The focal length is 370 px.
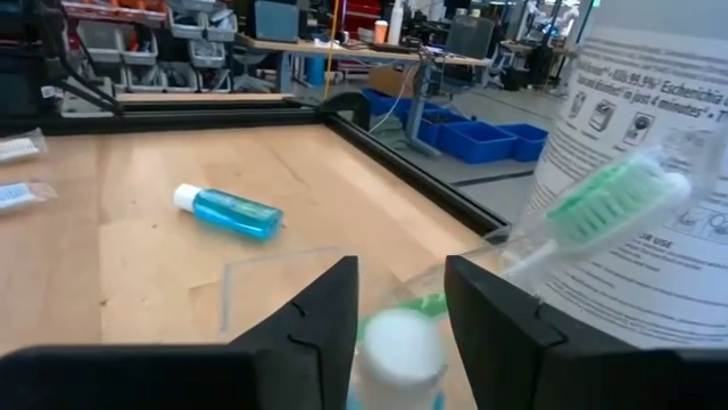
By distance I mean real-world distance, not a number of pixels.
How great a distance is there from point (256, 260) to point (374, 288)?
0.297ft

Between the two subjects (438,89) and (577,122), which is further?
(438,89)

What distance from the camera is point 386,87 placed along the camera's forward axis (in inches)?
135.03

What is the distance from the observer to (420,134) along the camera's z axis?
10.604 ft

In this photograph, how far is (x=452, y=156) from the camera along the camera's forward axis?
3.056 metres

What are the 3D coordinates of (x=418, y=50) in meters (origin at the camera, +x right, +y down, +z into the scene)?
(0.363, -1.087, 2.550)

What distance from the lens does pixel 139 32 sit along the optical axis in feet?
5.606

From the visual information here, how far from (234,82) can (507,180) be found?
2.022m

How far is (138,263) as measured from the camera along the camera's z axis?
25.4cm

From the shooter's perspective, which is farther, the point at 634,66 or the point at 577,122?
the point at 577,122

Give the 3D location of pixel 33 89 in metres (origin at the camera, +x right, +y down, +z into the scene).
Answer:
(-0.357, -0.127, 0.394)

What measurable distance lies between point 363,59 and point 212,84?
87.5cm

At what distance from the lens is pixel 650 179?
0.129 metres

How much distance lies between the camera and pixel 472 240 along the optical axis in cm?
34.6

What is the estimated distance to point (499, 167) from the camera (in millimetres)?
3014

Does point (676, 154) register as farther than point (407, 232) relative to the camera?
No

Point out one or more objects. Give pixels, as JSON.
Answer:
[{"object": "white cap", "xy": [397, 341]}]

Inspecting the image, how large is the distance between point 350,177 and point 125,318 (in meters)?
0.270
